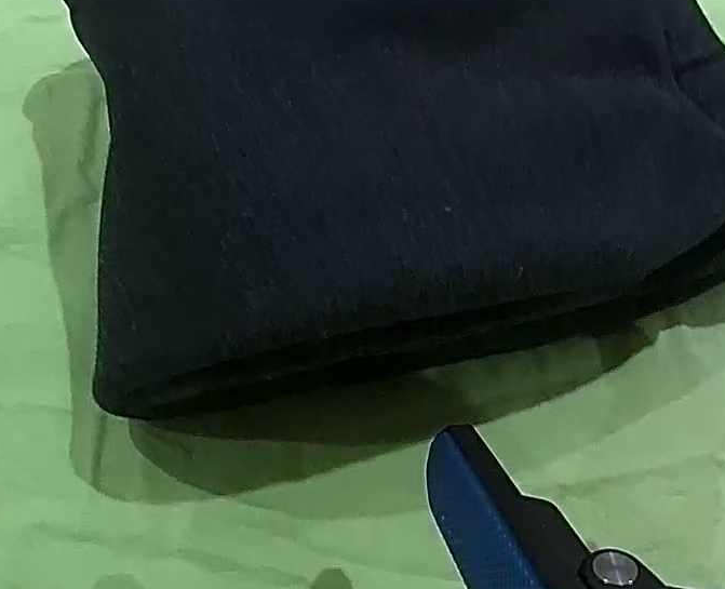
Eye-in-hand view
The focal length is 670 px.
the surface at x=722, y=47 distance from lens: 21.9 cm
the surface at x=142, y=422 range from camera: 16.3 cm
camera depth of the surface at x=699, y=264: 21.1 cm
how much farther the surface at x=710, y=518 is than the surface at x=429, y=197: 3.8 cm
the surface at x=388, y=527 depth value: 16.4 cm
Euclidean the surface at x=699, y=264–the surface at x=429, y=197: 11.9 cm
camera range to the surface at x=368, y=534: 16.1 cm
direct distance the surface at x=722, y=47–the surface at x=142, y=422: 24.1 cm
